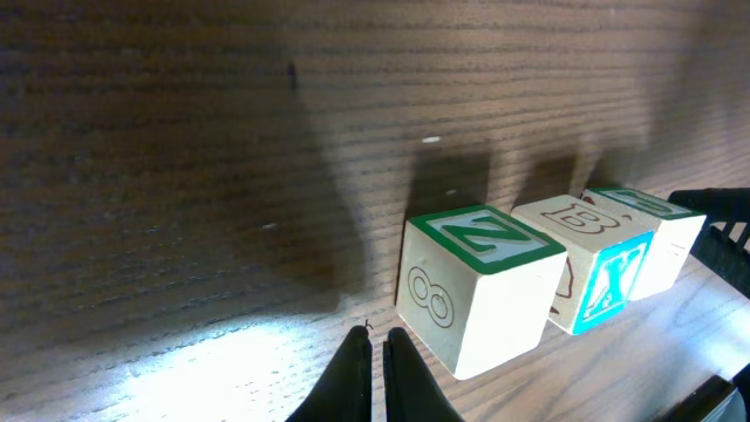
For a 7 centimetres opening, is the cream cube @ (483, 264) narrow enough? Yes
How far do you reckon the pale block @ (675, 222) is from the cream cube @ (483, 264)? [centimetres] 7.9 centimetres
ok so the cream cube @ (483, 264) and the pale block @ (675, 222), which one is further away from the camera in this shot The pale block
